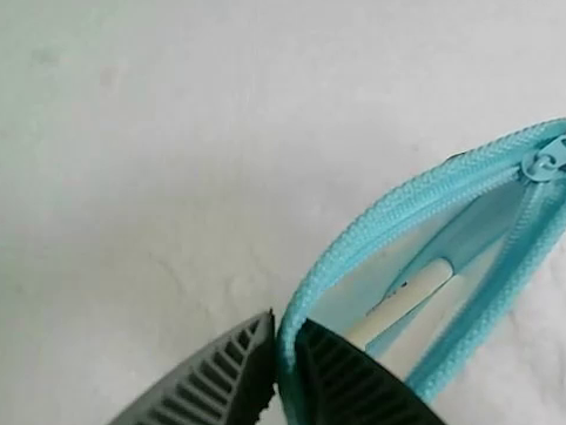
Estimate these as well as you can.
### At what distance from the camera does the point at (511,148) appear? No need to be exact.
158 millimetres.

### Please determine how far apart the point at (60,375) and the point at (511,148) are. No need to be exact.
It's about 287 millimetres.

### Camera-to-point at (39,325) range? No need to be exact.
Depth: 337 millimetres.

